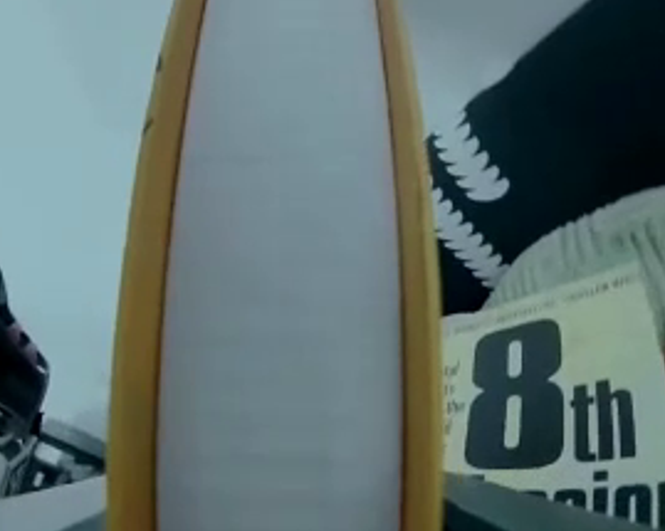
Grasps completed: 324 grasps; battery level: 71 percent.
**Work out how far the spot at pixel (211, 218) is from the camera's viewpoint.**
0.065 m

**In this picture, how far from the camera is the yellow book at (275, 253)?**
0.065 m

**Please determine how far apart the yellow book at (275, 253) and the spot at pixel (354, 82) are.**
0.042 m

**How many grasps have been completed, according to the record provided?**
A total of 324 grasps have been completed.

**What's the camera's distance to the spot at pixel (243, 285)?**
0.063 m

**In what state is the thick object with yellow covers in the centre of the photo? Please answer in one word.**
Closed

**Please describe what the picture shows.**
The picture shows a thick book with yellow covers seen from its page edges in the centre, with a pale cover bearing the text "8th" and a black object with white serrated edges to the right.

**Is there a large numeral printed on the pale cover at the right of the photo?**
Yes, a large numeral 8 is printed on it.

